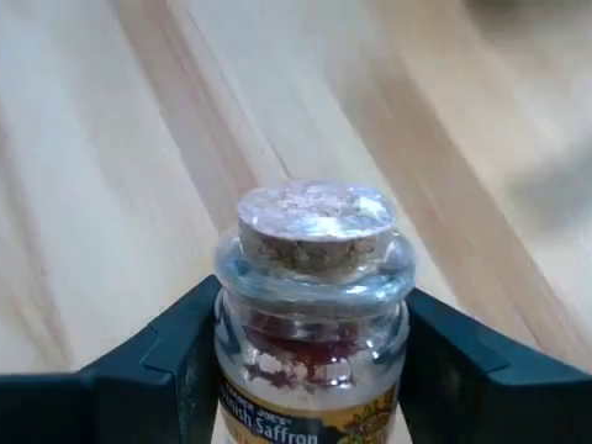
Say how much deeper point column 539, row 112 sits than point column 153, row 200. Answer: Estimated 3.2 centimetres.
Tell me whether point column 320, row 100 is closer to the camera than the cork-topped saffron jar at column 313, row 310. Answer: Nope.
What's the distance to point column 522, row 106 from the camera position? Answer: I'd estimate 22.0 centimetres.
